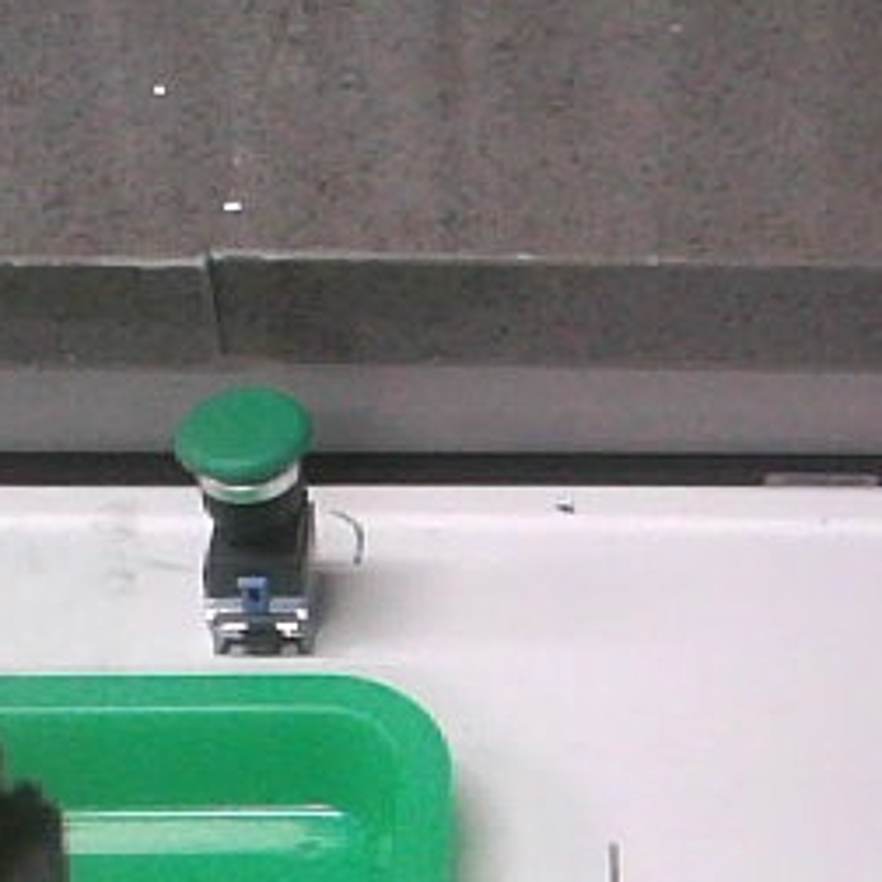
1. is the green button thinner than 16 millimetres across
Write 1 for yes and 0 for no.
0
2. Distance from the green button at x=243, y=439 to the green tray at x=260, y=817?
104 millimetres.
3. Tell me how far into the scene the green tray sits, measured from the camera.
470 millimetres.
